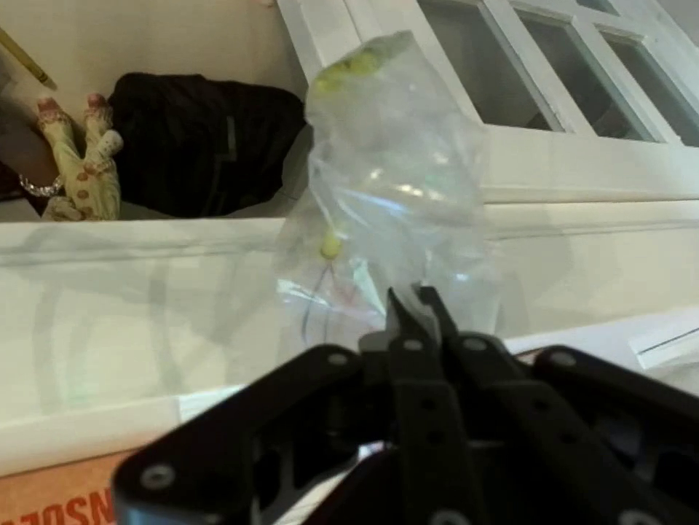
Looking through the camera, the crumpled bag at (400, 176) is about 16.5 centimetres away.
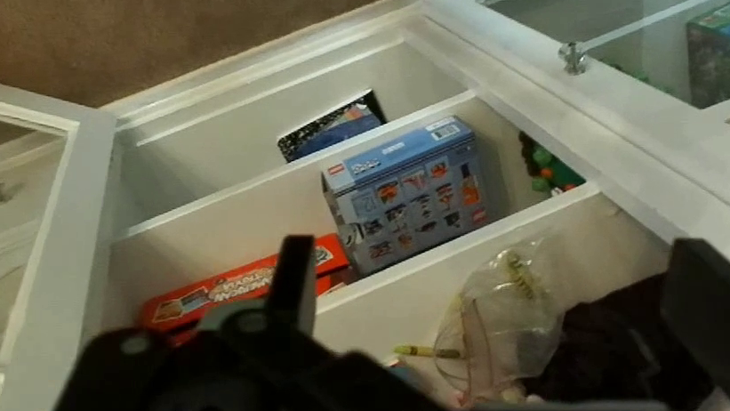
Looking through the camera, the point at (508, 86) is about 77.4 centimetres away.
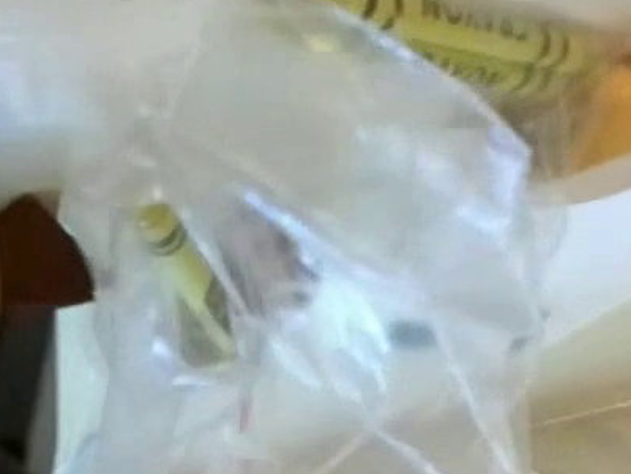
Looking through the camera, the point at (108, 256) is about 23.1 centimetres away.
